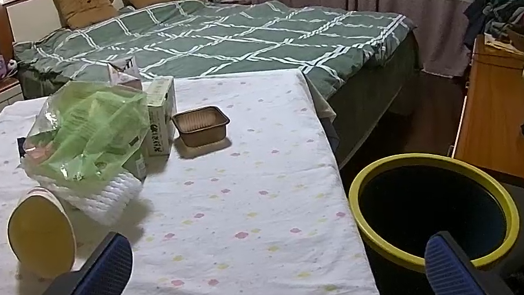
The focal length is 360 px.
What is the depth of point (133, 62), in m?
0.437
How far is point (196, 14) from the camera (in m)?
2.576
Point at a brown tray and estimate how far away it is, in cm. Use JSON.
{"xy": [199, 126], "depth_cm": 47.9}
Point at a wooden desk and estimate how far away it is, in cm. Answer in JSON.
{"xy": [489, 117], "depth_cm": 90.6}
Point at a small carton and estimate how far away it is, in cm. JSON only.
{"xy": [160, 122], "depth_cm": 43.8}
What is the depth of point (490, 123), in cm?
87.7
